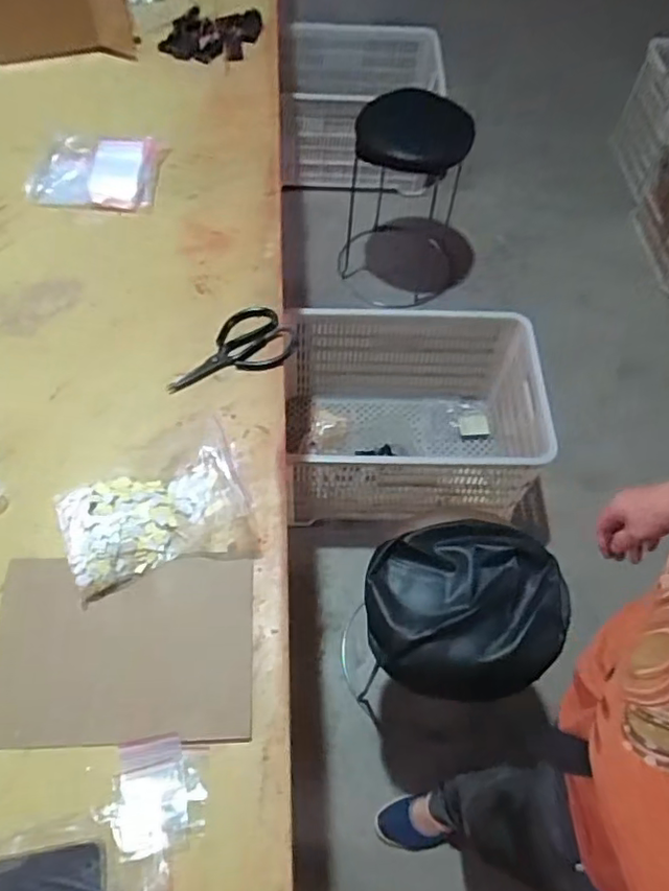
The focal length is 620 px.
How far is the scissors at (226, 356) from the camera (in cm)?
83.7
